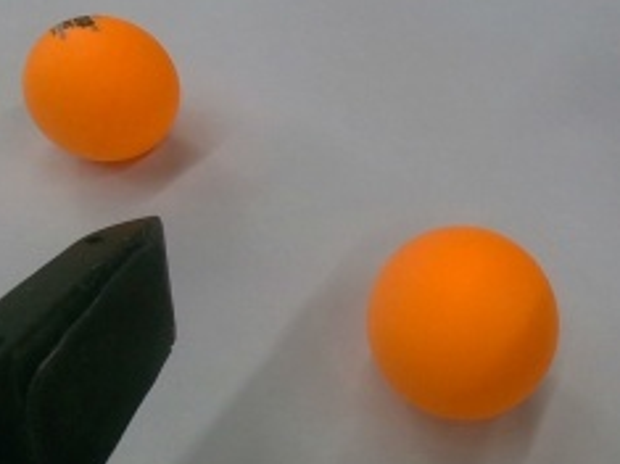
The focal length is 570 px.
[request] The spot at (436, 112) is further than the spot at (270, 388) by how much? [cm] Reply in plain English.
[reply] The spot at (436, 112) is 6.9 centimetres farther back.
[request] camera-to-spot at (117, 40) minus camera-to-spot at (159, 454)? [cm] Reply in plain English.
[reply] 3.0 centimetres.
[request] Depth of the spot at (399, 267) from the viewer? [cm] Reply in plain English.
[reply] It's about 11.4 centimetres away.
[request] Could you work out the distance between the spot at (399, 267) and the spot at (270, 388)? [cm] Reply in plain English.
[reply] Looks like 4.3 centimetres.
